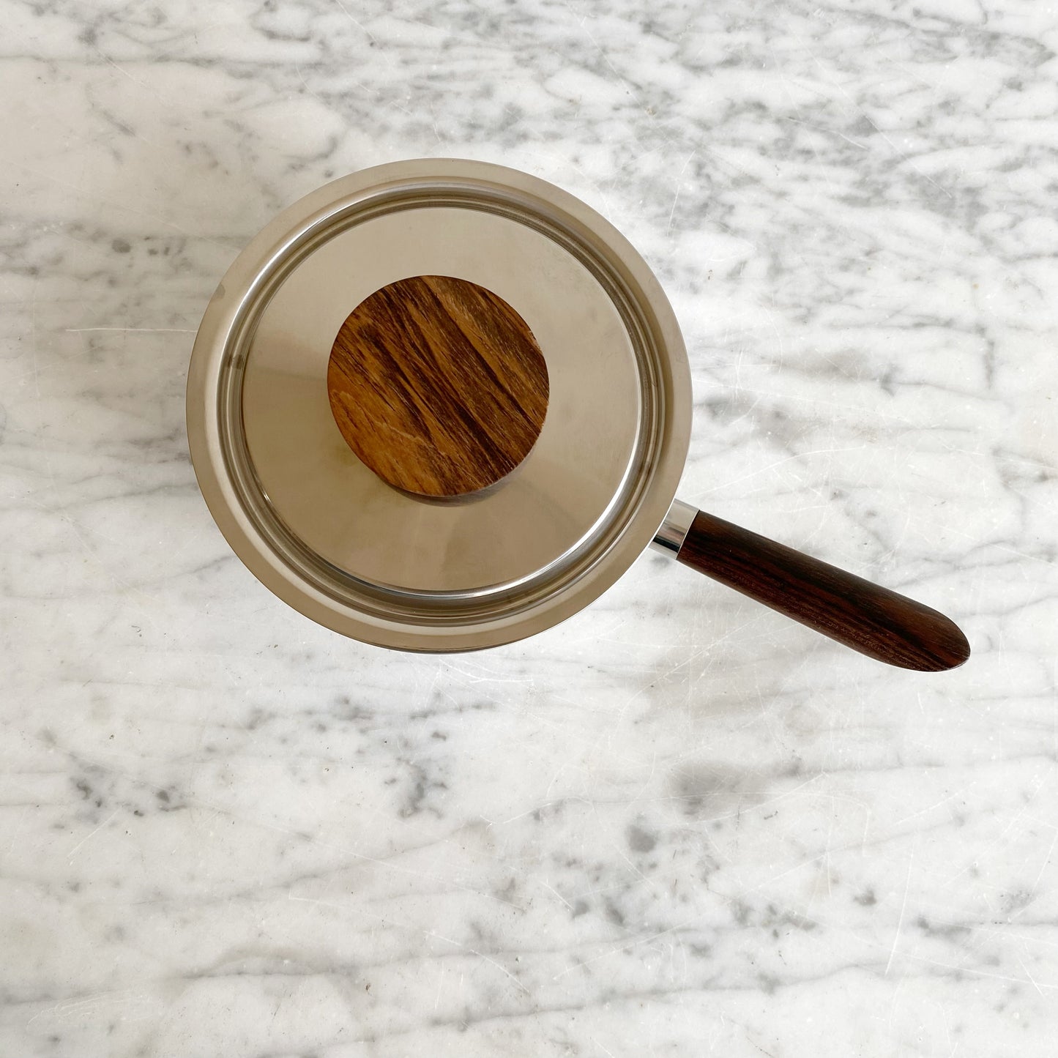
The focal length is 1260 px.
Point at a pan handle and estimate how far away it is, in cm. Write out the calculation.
Position in the image: (815, 592)
Edges: (665, 525), (965, 658)
Span in pixels = sqrt((965 - 665)^2 + (658 - 525)^2) = 328 px
True span ≈ 12.2 cm
Distance from the camera = focal length * true span / span in pixels = 1260 * 12.2 / 328 = 46.9 cm
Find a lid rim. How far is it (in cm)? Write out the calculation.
Position in the image: (458, 616)
Edges: (209, 307), (649, 535)
Span in pixels = sqrt((649 - 209)^2 + (535 - 307)^2) = 496 px
True span ≈ 18.5 cm
Distance from the camera = focal length * true span / span in pixels = 1260 * 18.5 / 496 = 47.0 cm
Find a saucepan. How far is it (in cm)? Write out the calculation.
Position in the image: (446, 370)
Edges: (214, 296), (965, 656)
Span in pixels = sqrt((965 - 214)^2 + (656 - 296)^2) = 833 px
True span ≈ 31.2 cm
Distance from the camera = focal length * true span / span in pixels = 1260 * 31.2 / 833 = 47.2 cm
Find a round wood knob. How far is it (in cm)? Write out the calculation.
Position in the image: (437, 385)
Edges: (361, 302), (513, 468)
Span in pixels = sqrt((513 - 361)^2 + (468 - 302)^2) = 225 px
True span ≈ 8.3 cm
Distance from the camera = focal length * true span / span in pixels = 1260 * 8.3 / 225 = 46.5 cm
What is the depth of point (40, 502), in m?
0.52
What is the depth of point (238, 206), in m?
0.53
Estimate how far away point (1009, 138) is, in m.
0.56
